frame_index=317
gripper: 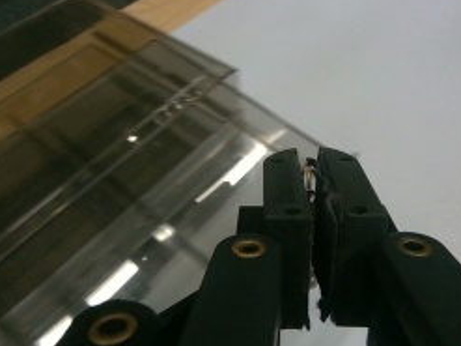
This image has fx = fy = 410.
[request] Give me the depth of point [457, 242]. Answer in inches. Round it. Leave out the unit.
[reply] 10
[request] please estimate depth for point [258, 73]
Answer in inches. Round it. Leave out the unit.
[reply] 14
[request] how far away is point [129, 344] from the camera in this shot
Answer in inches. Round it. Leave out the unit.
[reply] 2
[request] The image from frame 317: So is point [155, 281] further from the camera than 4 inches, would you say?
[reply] Yep
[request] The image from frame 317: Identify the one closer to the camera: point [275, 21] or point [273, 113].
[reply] point [273, 113]
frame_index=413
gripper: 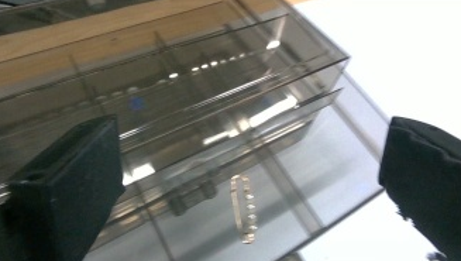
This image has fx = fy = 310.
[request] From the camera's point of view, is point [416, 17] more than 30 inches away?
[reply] Nope
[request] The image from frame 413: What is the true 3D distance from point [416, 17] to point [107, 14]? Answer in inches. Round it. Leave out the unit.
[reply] 16
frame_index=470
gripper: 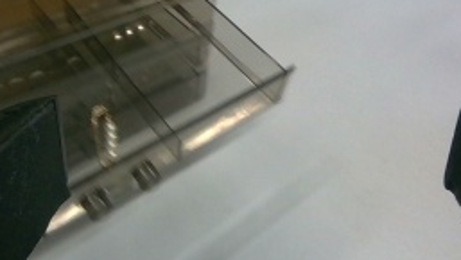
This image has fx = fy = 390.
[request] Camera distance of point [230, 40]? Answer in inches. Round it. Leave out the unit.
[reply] 10
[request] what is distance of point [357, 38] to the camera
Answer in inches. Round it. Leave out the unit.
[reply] 16
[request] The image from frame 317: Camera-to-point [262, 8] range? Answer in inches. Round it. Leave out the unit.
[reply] 16
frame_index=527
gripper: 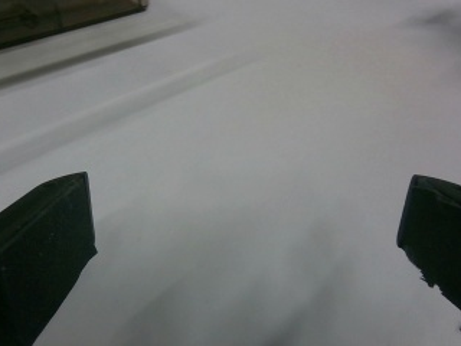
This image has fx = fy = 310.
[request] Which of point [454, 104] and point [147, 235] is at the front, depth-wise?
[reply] point [147, 235]
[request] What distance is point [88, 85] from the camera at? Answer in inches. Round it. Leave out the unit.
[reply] 8
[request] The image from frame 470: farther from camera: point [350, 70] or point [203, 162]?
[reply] point [350, 70]
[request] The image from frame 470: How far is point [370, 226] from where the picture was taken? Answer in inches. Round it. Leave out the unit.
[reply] 11
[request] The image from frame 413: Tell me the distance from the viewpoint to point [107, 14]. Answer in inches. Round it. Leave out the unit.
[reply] 9
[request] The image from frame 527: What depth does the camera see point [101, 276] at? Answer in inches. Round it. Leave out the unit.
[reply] 5
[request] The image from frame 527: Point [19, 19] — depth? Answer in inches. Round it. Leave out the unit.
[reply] 8
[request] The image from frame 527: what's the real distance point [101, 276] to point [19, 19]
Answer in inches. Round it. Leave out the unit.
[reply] 8
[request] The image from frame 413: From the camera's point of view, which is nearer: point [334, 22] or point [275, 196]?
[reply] point [275, 196]
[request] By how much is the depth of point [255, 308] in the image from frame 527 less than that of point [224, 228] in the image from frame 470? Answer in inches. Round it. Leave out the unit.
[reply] 5
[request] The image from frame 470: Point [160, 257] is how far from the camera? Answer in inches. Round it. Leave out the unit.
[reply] 10
